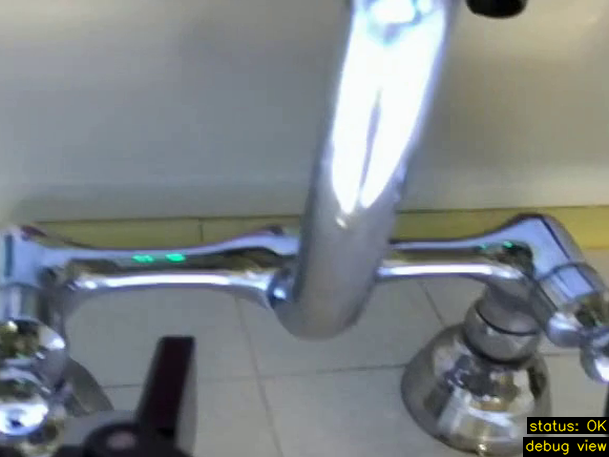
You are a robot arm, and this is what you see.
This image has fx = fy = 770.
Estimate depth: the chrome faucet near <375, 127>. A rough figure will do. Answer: 7 inches.
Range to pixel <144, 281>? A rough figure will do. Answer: 11 inches.
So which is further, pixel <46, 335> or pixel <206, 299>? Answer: Pixel <206, 299>.
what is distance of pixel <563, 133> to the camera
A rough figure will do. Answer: 22 inches.
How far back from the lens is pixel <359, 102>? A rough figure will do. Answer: 7 inches.
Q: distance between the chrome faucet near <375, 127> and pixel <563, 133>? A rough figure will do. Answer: 16 inches.
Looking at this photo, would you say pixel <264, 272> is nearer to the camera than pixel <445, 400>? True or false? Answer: True.
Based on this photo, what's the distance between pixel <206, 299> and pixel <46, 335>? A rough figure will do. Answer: 8 inches.
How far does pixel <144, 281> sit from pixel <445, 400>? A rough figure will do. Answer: 6 inches.
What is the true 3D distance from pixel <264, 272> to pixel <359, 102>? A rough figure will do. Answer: 4 inches.
